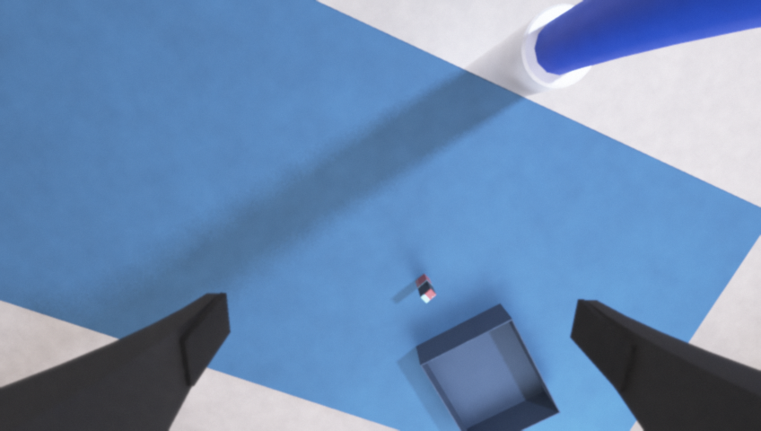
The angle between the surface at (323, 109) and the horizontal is 0°.
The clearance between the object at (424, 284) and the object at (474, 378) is 7.9 centimetres.
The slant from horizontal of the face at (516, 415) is 90°.
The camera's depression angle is 77°.
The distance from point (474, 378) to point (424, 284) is 18.5 centimetres.
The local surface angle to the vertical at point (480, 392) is 90°.
